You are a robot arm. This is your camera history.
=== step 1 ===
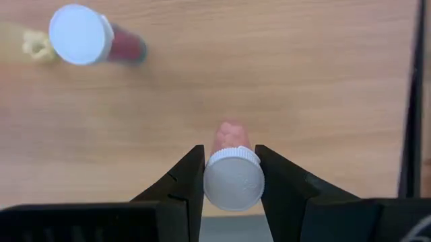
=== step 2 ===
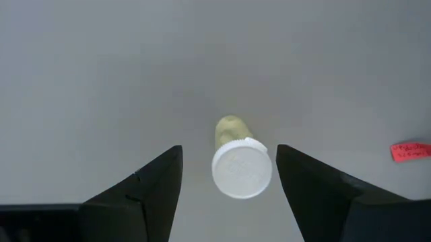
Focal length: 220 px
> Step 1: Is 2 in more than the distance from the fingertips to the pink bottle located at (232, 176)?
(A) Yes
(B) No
A
